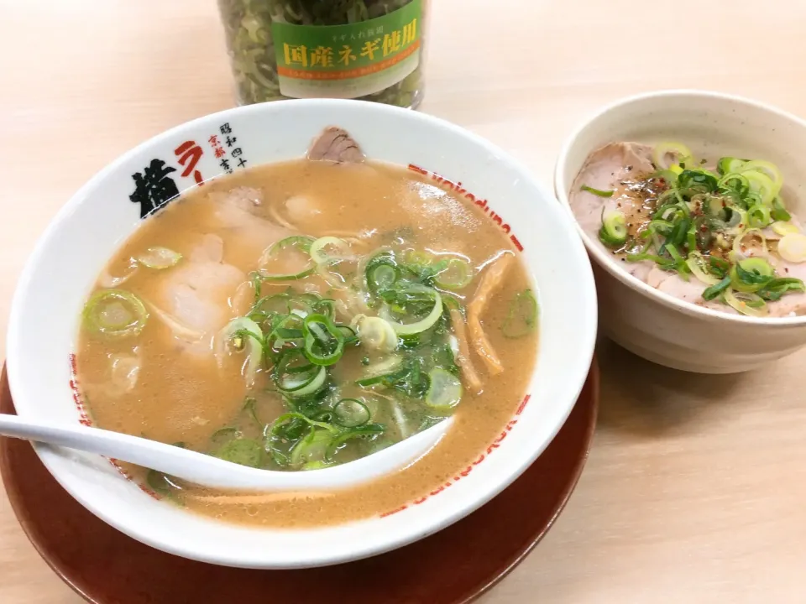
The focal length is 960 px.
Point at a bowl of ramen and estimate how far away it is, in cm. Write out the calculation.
Pixel: (306, 330)
Opposite edges: (7, 360), (595, 301)
Apparent span = sqrt((595 - 7)^2 + (360 - 301)^2) = 591 px
True span: about 21.6 cm
Distance from the camera = focal length * true span / apparent span = 960 * 21.6 / 591 = 35.1 cm
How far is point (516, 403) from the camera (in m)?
0.34
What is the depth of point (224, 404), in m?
0.34
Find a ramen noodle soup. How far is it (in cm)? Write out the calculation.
Pixel: (311, 333)
Opposite edges: (76, 356), (536, 306)
Apparent span = sqrt((536 - 76)^2 + (356 - 306)^2) = 463 px
True span: about 17.1 cm
Distance from the camera = focal length * true span / apparent span = 960 * 17.1 / 463 = 35.5 cm
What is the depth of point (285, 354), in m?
0.34
